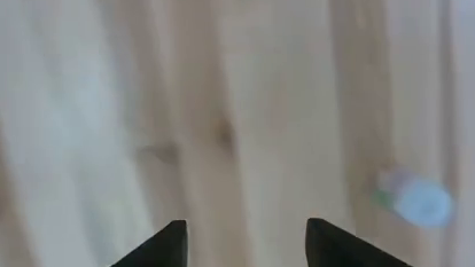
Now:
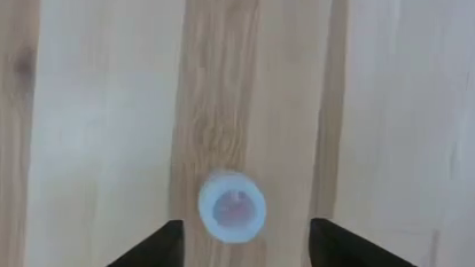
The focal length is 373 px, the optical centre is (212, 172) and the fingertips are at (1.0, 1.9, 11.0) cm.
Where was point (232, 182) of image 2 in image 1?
[422, 190]
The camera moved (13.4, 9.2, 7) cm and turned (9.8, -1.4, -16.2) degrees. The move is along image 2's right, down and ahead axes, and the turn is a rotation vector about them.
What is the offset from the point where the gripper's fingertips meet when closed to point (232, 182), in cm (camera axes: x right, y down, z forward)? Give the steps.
Same point in image 1: (422, 190)
Lens distortion: small
Without the rotation = (422, 190) rotated by (-9.8, 1.4, 16.2) degrees = (419, 318)
Parallax in x = 419 - 232 = 187 px
Pixels from centre = 419 - 212 = 207 px
Depth = (focal length * move right - pixels from centre * move ahead) / parallax = (373 * 13.4 - 207 * 7) / 187 = (4998.2 - 1449) / 187 = 3549.2 / 187 = 19.0 cm
Right of the camera = (x - centre x) * depth / focal length = (232 - 212) * 19.0 / 373 = 1.0 cm
Down from the camera = (y - centre y) * depth / focal length = (182 - 172) * 19.0 / 373 = 0.5 cm
From the fingertips = (right, down, depth) - fingertips = (1.0, 0.5, 19.0) - (1.0, 1.9, 11.0) = (0.0, -1.4, 8.0) cm
Between the fingers? no
